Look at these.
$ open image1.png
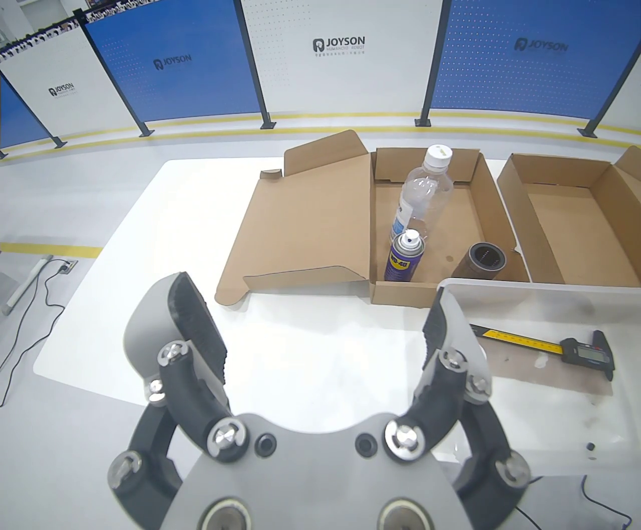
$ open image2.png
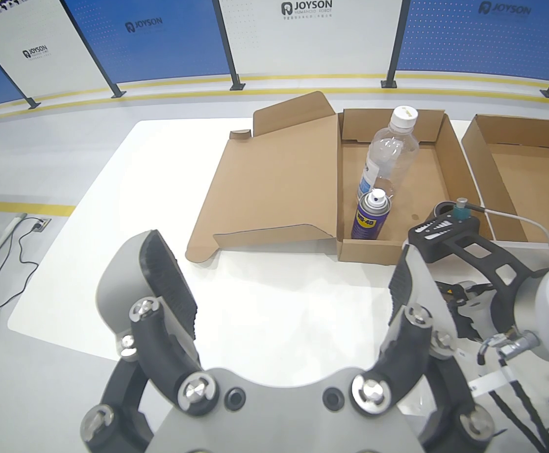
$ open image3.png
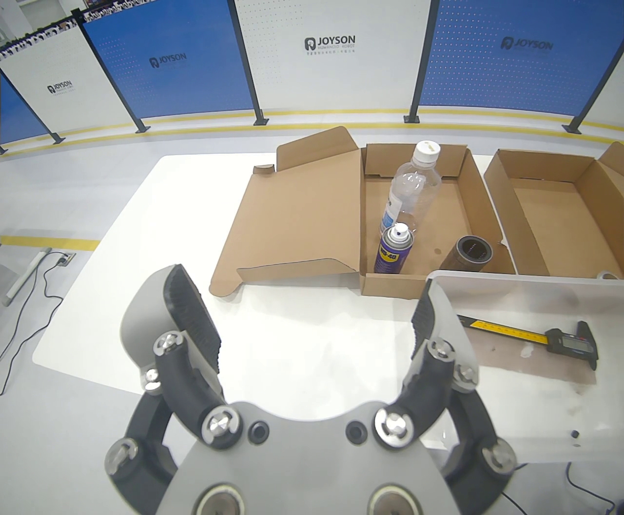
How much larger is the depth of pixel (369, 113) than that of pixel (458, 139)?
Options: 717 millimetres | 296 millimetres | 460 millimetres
296 millimetres
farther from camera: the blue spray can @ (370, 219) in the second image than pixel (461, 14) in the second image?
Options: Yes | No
No
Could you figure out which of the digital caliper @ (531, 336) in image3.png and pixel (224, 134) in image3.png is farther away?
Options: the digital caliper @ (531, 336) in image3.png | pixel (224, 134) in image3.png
pixel (224, 134) in image3.png
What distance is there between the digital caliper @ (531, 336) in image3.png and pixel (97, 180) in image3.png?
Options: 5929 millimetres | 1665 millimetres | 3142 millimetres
3142 millimetres
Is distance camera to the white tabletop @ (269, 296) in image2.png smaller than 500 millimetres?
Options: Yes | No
Yes
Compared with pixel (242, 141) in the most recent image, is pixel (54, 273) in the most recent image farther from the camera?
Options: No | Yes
No
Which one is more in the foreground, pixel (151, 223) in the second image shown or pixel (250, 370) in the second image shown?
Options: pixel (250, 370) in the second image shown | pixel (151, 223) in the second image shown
pixel (250, 370) in the second image shown
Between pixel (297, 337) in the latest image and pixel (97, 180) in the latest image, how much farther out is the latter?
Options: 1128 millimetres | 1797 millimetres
1797 millimetres
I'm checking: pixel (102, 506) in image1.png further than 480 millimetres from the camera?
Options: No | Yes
Yes
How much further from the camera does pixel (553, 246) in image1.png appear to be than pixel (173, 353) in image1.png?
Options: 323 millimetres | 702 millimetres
323 millimetres
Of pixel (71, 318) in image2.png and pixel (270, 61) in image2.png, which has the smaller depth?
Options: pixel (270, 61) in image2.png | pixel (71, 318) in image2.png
pixel (71, 318) in image2.png
